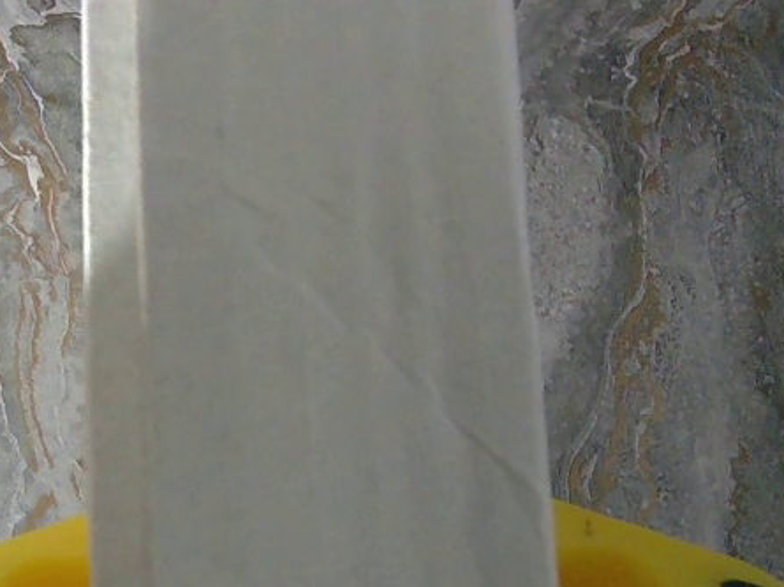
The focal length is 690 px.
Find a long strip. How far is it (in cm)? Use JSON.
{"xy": [321, 497], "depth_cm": 5.2}
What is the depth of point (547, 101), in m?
0.20
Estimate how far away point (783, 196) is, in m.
0.21
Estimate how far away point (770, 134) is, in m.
0.21
